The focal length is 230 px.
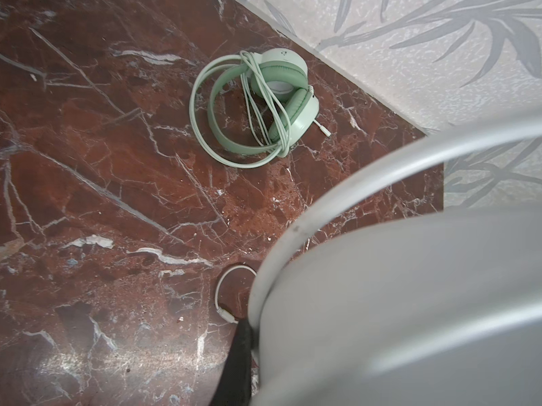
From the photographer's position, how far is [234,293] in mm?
386

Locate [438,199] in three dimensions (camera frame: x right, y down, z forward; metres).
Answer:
(0.537, -0.011, 0.762)

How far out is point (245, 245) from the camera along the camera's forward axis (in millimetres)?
405

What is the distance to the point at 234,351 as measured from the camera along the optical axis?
2.95 inches

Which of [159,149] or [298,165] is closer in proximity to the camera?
[159,149]

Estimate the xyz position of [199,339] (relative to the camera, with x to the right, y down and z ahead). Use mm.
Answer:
(-112, 199, 351)

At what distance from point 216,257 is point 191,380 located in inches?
6.82

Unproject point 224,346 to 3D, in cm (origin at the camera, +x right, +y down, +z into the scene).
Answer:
(-7.6, 22.0, 36.9)

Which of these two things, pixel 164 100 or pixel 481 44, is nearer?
pixel 164 100

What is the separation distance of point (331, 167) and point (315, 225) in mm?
486

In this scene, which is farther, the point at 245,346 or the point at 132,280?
the point at 132,280

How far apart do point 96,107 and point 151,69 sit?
10.1cm

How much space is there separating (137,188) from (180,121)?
0.405 feet

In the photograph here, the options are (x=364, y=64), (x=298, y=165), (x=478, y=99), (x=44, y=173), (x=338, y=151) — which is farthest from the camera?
(x=478, y=99)

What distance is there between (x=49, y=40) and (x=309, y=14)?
468 millimetres

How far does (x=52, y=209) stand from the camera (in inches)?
10.87

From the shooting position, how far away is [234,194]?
0.405m

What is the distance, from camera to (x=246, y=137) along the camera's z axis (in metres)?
0.429

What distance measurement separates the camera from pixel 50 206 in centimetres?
27.5

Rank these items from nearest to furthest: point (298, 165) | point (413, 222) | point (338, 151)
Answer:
point (413, 222) < point (298, 165) < point (338, 151)

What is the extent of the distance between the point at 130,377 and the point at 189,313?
4.00 inches

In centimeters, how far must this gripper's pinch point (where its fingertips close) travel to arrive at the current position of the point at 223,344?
32.9

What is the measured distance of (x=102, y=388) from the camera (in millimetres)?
284

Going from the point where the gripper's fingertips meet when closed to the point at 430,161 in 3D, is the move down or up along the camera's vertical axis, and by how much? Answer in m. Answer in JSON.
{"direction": "up", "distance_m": 0.060}

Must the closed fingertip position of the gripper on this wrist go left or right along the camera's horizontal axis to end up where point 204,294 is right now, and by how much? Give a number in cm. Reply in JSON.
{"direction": "left", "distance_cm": 10.2}

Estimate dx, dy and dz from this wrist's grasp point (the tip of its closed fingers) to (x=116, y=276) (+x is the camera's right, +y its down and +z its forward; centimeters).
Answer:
(-20.7, 4.5, 20.9)

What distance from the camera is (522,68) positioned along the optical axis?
0.554m
